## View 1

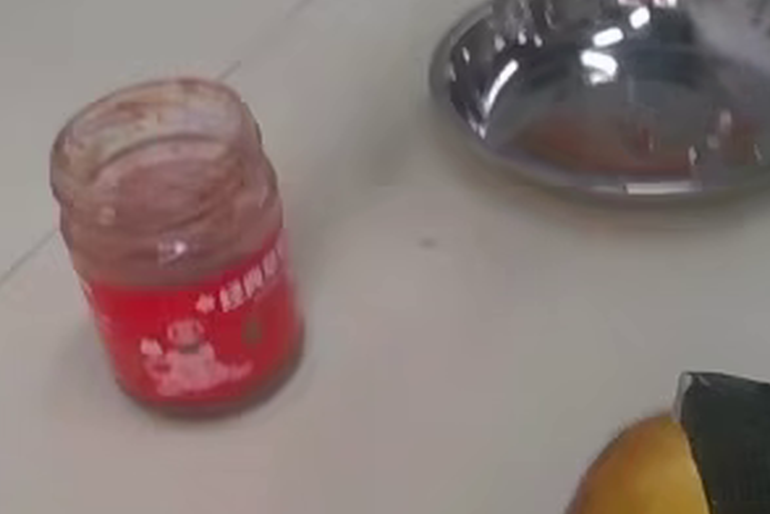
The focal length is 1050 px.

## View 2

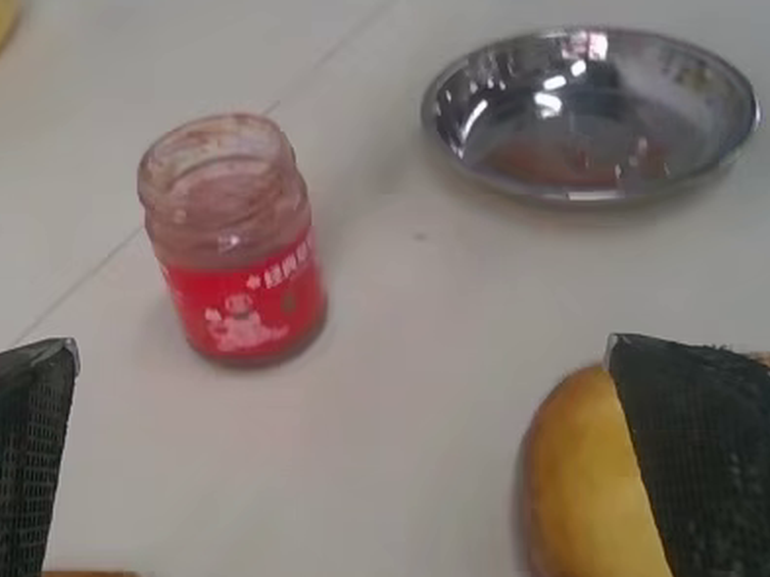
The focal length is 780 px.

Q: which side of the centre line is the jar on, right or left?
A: left
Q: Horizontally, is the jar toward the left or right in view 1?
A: left
